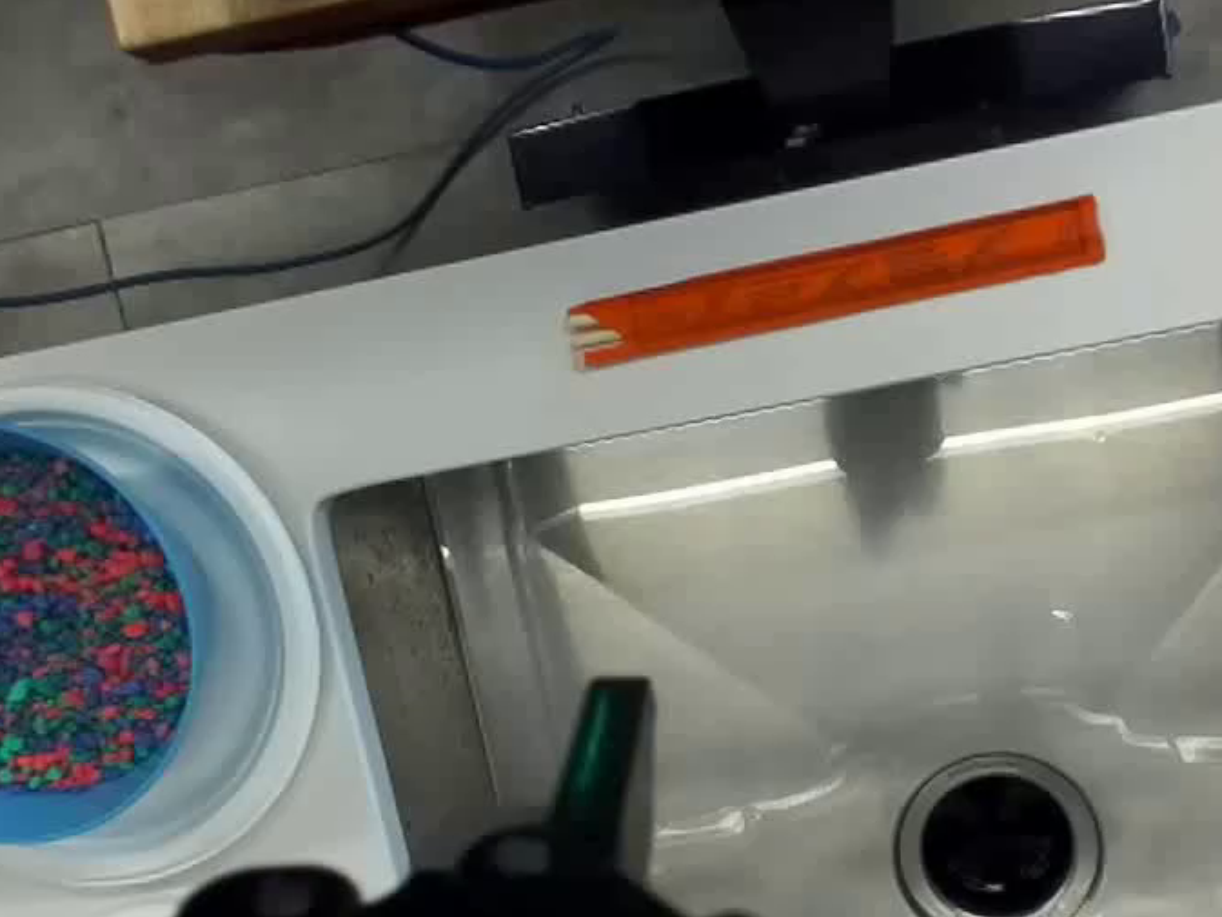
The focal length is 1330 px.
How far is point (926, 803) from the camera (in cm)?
76.2
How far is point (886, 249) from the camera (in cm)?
54.8
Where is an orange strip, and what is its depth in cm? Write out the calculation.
Location: (836, 280)
Edges: (571, 339), (1100, 228)
Size in the image = √((1100 − 571)² + (339 − 228)²) = 541 px
True size ≈ 22.3 cm
Depth = focal length × true size ÷ size in the image = 1330 × 22.3 ÷ 541 = 54.8 cm
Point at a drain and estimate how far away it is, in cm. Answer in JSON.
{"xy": [999, 848], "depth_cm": 76.9}
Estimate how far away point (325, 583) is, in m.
0.596
